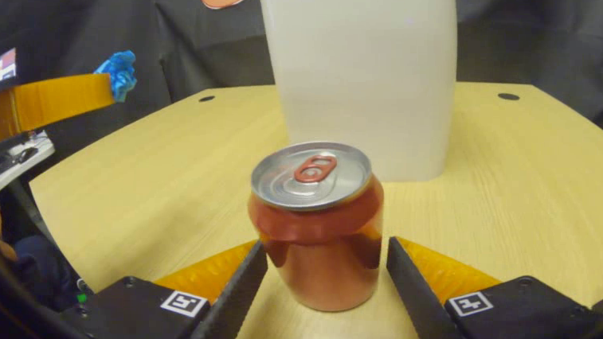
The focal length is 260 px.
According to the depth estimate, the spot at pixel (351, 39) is 196 millimeters from the camera.
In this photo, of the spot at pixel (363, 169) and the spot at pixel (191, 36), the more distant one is the spot at pixel (191, 36).
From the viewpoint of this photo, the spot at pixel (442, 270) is 100 millimeters away.
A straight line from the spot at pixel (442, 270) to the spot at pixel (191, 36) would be 1080 millimeters long.
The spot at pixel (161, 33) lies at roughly 824 millimeters from the camera.
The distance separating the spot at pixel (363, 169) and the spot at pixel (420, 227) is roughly 136 millimeters.
